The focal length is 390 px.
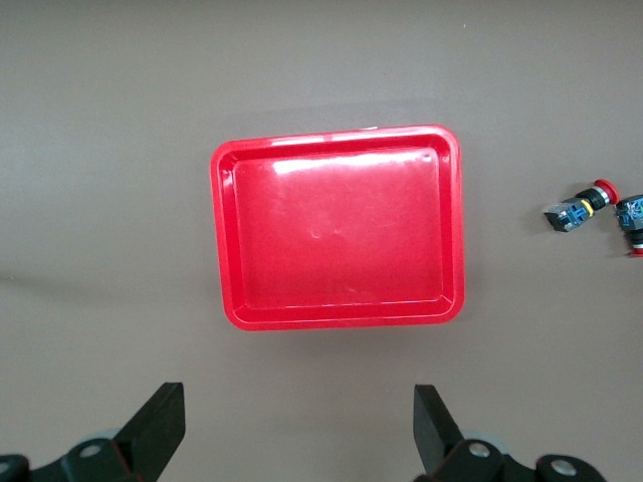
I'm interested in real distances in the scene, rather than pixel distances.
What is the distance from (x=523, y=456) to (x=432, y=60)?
58.0 centimetres

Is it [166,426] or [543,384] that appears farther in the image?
[543,384]

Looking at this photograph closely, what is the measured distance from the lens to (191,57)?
1.747ft

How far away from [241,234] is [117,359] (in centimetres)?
28.8

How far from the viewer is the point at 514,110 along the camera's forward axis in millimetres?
508

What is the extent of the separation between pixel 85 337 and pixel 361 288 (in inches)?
17.20

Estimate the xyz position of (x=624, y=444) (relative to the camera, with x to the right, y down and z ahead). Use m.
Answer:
(0.431, 0.286, 0.557)

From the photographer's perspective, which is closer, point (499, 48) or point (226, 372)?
point (499, 48)

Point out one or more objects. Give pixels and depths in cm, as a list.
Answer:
- red tray (337, 226): 54.7 cm
- red button (582, 208): 48.8 cm

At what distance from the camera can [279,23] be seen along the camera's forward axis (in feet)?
1.696

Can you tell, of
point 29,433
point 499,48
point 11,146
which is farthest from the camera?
point 29,433

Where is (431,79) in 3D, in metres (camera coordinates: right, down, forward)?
(0.141, -0.219, 0.511)

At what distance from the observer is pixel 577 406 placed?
1.822 ft

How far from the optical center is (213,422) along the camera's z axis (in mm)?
607

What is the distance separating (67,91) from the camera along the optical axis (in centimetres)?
55.3

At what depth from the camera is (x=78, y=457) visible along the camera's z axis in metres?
0.101

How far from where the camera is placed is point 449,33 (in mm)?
502

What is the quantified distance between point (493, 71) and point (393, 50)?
134 mm
